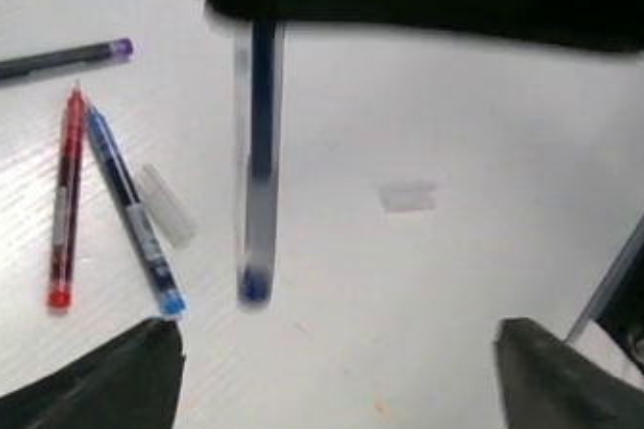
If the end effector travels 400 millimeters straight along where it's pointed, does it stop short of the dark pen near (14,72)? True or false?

False

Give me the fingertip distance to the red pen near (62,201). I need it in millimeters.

The red pen near (62,201) is located 251 millimeters from the end effector's fingertips.

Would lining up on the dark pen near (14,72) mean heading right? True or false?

False

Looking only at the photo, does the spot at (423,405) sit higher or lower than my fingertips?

The spot at (423,405) is lower in the photo.

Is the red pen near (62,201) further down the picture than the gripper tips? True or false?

False.

